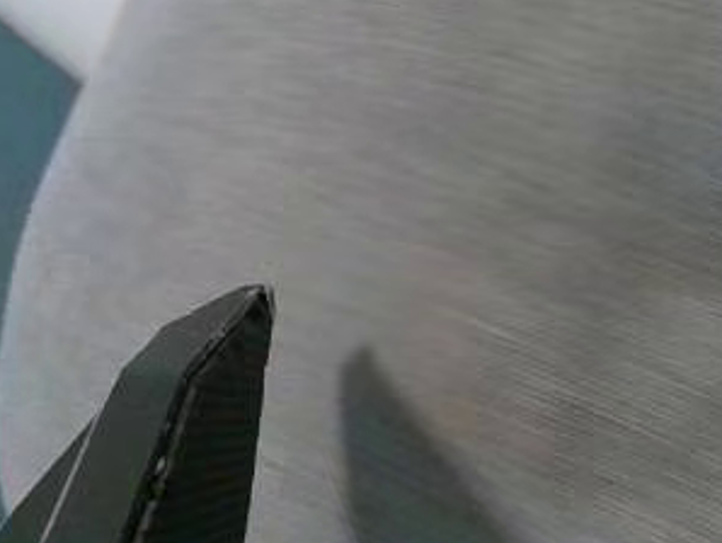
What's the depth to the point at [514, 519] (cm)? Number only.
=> 11.5
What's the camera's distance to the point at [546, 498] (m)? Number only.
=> 0.114
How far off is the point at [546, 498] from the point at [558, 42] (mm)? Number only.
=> 56
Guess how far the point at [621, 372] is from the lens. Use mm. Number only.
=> 112
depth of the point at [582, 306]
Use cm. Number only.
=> 11.5
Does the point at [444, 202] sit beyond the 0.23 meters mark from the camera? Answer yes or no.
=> No
